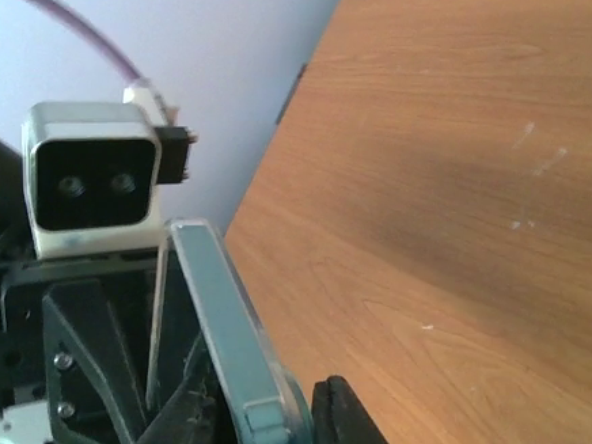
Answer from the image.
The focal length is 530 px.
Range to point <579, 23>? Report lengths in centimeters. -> 33.3 cm
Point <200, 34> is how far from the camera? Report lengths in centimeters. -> 64.2 cm
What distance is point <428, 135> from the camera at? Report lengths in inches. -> 16.1 in
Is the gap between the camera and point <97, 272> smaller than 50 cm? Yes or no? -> yes
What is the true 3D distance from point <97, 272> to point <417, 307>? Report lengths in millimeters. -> 227 mm
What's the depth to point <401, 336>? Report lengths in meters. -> 0.361 m
